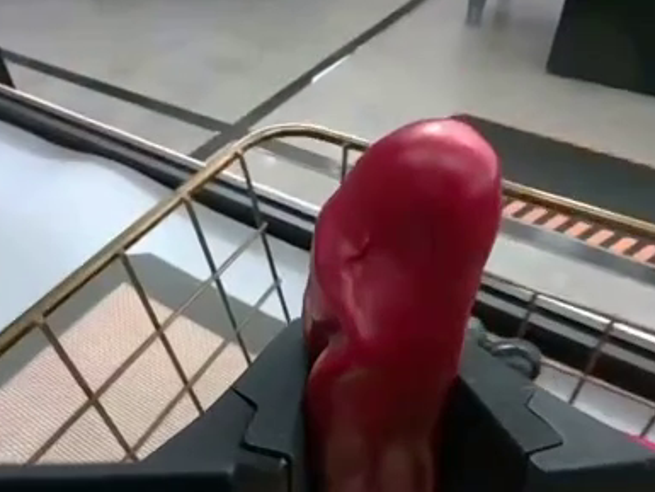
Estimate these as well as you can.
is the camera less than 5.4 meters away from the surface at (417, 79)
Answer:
Yes
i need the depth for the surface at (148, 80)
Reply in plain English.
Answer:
About 2.28 meters.
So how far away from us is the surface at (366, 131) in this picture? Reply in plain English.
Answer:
Close to 2.00 meters.
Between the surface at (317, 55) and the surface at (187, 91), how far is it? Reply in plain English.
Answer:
That's roughly 0.60 meters.
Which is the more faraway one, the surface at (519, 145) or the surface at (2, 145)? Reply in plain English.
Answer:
The surface at (519, 145) is further away.
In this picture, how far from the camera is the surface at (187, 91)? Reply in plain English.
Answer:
2.21 meters from the camera.
